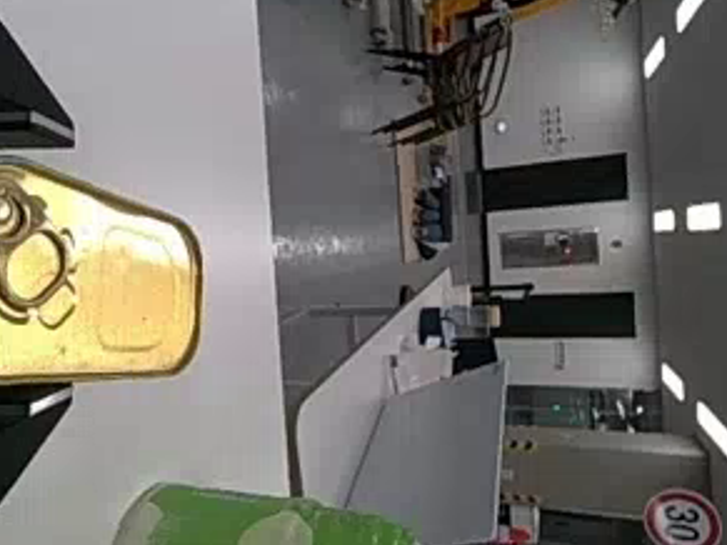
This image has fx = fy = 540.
Q1. Quick one: depth of the spot at (x=695, y=521)?
A1. about 396.4 centimeters

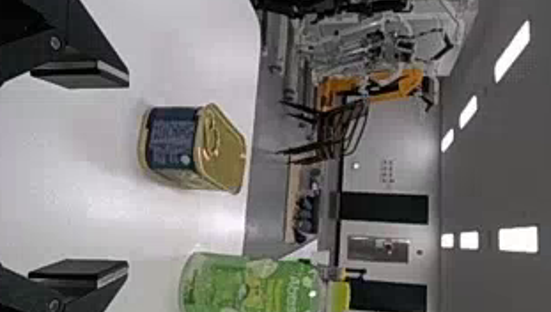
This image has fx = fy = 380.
Q2. Quick one: depth of the spot at (x=284, y=179)?
A2. about 436.7 centimeters

